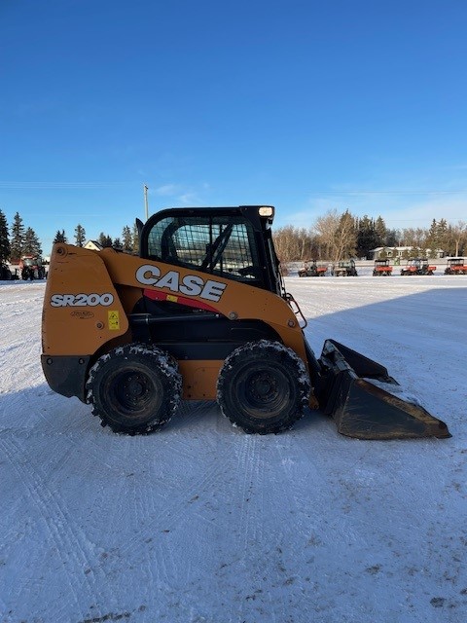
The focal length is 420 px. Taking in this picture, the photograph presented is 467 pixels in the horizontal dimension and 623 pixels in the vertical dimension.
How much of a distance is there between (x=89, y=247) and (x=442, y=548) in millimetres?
4093

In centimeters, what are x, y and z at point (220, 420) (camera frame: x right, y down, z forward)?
(-13, 111, 432)

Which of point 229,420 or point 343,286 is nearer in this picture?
point 229,420

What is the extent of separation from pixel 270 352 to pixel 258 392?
42 centimetres

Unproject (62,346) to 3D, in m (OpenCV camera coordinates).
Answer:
(-1.63, 0.33, 4.04)

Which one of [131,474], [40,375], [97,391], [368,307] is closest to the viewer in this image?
[131,474]

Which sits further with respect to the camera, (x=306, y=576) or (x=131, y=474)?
(x=131, y=474)

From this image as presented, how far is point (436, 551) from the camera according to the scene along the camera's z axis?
94.3 inches

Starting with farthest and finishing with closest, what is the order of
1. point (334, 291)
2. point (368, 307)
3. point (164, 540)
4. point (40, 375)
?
point (334, 291)
point (368, 307)
point (40, 375)
point (164, 540)

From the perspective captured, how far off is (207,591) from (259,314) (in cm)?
235

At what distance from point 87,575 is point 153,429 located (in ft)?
5.63

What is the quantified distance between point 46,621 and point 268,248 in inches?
134

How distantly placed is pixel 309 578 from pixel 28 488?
6.92ft

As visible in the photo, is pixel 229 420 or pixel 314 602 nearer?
pixel 314 602

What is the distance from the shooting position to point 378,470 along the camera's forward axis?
128 inches

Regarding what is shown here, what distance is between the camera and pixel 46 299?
13.3ft

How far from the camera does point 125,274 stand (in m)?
4.02

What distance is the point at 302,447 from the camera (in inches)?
144

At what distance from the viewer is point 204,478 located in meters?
3.20

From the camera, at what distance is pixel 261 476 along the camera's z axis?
3217mm

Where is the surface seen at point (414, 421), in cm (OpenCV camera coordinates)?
(158, 96, 367)

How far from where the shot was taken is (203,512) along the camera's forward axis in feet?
9.18

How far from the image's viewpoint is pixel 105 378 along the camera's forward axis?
3.90m
